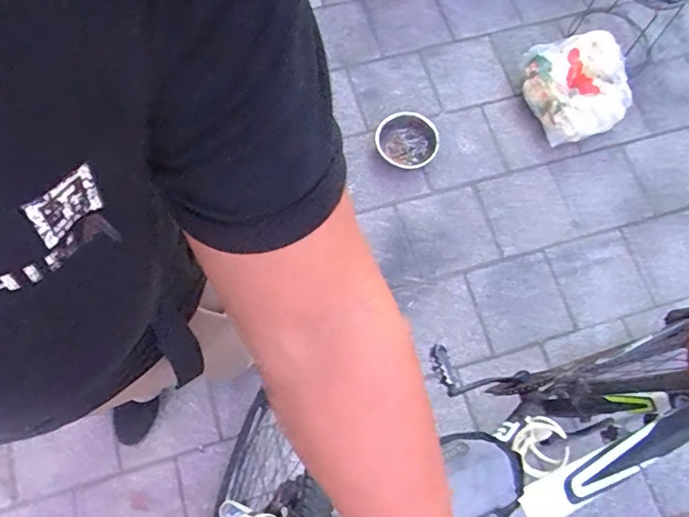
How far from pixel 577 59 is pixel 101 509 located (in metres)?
1.708

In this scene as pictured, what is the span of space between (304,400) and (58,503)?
4.015 feet

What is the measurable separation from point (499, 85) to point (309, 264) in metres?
1.545

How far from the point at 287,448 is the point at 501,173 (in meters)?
0.982

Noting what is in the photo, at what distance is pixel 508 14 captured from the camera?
63.23 inches

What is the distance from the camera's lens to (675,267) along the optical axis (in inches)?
56.66

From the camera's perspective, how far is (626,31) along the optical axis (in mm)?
1656

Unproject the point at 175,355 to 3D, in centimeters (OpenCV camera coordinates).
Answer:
(-14.8, 8.5, 44.2)

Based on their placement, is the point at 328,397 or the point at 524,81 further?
the point at 524,81

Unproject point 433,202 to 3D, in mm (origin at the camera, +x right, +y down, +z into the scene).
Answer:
(262, -164, 1478)

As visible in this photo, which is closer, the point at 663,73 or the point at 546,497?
the point at 546,497

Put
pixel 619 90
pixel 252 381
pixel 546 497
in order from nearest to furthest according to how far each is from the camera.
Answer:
pixel 546 497, pixel 252 381, pixel 619 90

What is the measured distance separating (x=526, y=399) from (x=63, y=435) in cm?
107.6

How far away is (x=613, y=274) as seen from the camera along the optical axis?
143.4 centimetres

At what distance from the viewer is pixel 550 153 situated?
1532 mm

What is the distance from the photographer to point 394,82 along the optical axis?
1.603 m

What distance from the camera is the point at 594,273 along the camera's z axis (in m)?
1.437

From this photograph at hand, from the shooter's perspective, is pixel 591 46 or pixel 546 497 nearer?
pixel 546 497

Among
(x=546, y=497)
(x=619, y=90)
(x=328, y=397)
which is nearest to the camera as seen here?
(x=328, y=397)

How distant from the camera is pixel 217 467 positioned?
1.251 meters

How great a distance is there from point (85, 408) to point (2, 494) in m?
1.083

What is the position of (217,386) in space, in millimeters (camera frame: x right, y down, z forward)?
(-327, 330, 1297)

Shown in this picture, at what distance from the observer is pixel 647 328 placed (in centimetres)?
137.8
